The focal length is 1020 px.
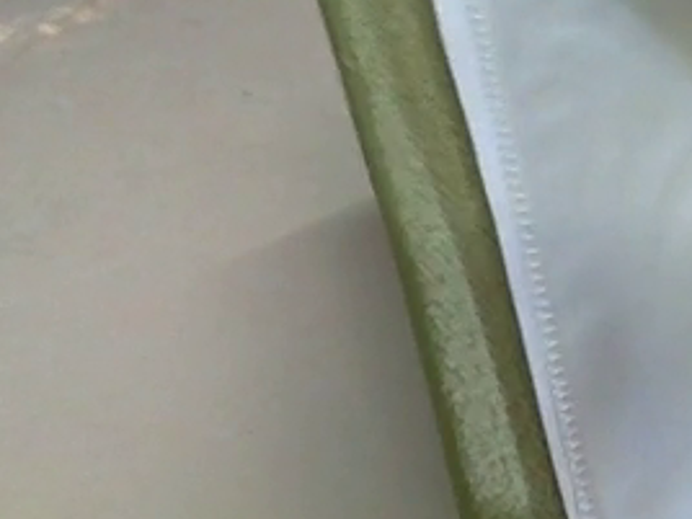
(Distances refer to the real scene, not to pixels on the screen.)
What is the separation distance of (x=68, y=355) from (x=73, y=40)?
0.04m

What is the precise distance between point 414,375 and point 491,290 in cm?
3.2

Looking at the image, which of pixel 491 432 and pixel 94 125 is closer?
pixel 491 432

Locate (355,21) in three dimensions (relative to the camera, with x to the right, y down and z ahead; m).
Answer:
(0.001, -0.020, 0.086)

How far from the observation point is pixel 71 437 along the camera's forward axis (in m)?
0.11

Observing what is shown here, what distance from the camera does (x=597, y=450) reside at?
87mm

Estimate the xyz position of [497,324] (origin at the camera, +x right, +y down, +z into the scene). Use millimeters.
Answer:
(13, 6, 86)

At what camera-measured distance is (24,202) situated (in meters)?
0.12

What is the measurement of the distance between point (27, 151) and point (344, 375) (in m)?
0.04

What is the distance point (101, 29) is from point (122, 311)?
0.03 m

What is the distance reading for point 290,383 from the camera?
115 millimetres

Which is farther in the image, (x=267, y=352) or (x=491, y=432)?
(x=267, y=352)

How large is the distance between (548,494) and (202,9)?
0.234 feet

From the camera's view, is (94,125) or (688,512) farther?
(94,125)

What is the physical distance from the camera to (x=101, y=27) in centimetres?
12.3

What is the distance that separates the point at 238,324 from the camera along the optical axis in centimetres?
11.6

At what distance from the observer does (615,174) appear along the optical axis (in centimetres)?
9.3

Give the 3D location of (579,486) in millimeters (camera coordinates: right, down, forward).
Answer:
(20, 20, 86)

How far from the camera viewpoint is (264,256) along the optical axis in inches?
4.64

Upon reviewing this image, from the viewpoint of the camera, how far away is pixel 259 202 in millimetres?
119
